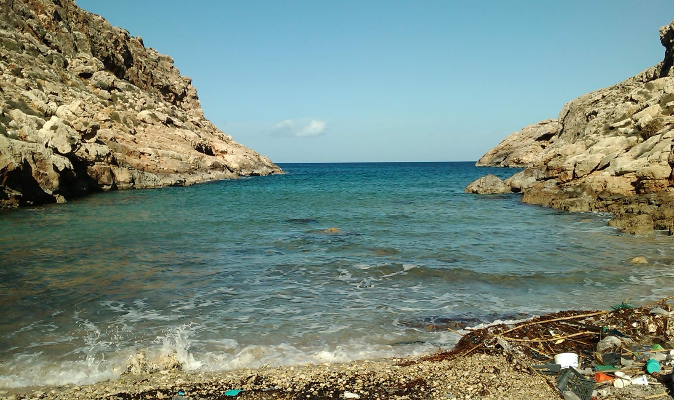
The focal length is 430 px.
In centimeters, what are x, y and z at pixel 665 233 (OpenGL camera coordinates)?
(1184, -121, -1555)

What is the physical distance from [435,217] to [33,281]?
55.0 ft

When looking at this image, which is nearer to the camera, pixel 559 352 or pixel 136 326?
pixel 559 352

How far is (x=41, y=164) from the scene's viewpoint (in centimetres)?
2414

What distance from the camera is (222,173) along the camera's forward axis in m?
51.8

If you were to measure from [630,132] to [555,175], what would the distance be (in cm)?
459

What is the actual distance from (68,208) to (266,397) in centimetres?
2319

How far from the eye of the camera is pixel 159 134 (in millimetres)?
46031

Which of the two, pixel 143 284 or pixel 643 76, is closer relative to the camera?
pixel 143 284

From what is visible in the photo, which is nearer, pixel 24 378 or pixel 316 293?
pixel 24 378

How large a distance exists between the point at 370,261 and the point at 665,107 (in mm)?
22749

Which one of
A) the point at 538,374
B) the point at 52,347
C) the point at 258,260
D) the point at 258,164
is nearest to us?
the point at 538,374

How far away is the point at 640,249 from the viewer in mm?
13219

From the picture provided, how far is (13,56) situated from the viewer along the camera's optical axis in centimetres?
3778

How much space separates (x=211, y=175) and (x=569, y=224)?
38.7m

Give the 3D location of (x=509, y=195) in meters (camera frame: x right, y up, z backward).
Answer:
(12.82, 0.33, -32.03)

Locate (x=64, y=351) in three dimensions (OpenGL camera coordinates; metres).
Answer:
(-4.07, -2.27, -6.46)

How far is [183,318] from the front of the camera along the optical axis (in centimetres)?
796

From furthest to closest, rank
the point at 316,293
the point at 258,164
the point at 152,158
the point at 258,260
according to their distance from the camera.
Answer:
1. the point at 258,164
2. the point at 152,158
3. the point at 258,260
4. the point at 316,293

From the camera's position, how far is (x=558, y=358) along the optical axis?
568 centimetres

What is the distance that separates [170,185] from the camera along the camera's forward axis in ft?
130

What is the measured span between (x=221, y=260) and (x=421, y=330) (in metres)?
7.12

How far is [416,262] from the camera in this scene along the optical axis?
1209 cm
